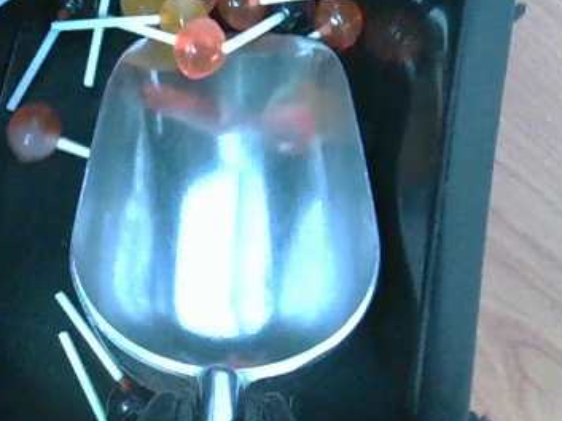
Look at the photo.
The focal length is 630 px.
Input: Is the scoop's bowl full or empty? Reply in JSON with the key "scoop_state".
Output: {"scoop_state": "empty"}
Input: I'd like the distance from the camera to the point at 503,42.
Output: ~113 millimetres.
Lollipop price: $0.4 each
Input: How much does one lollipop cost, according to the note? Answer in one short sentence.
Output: One lollipop costs $0.4.
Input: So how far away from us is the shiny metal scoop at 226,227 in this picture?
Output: ~118 millimetres.
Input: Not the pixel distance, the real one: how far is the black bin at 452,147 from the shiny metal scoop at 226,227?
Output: ~42 millimetres.
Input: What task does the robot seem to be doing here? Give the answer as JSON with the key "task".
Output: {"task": "scooping up lollipops"}
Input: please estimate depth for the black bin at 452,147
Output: ~108 millimetres.
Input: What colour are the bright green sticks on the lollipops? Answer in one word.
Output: White
